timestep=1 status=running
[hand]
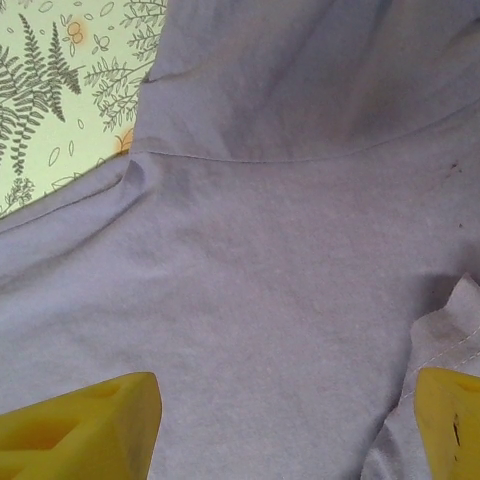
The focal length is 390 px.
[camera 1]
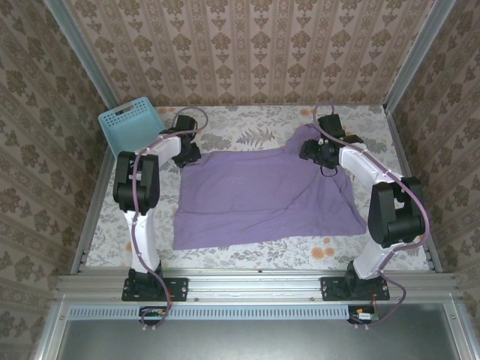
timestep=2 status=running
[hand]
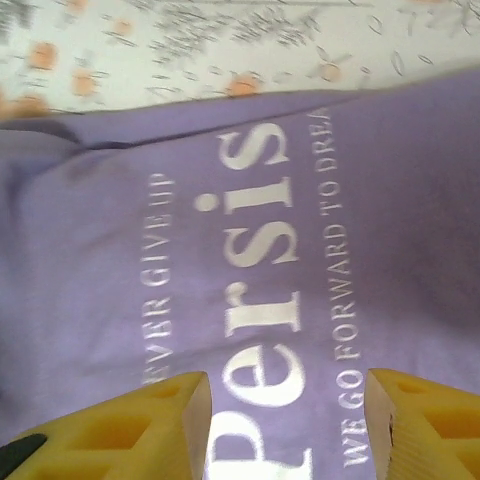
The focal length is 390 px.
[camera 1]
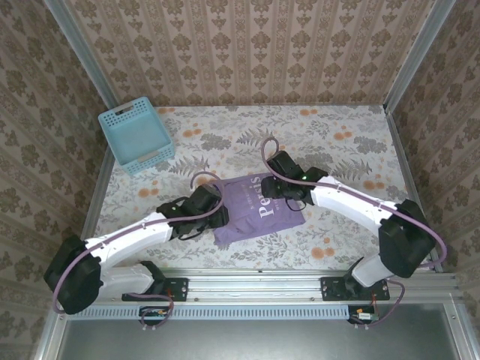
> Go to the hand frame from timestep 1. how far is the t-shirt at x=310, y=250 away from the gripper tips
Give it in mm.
102 mm
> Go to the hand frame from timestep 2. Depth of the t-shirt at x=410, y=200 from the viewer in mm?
176 mm
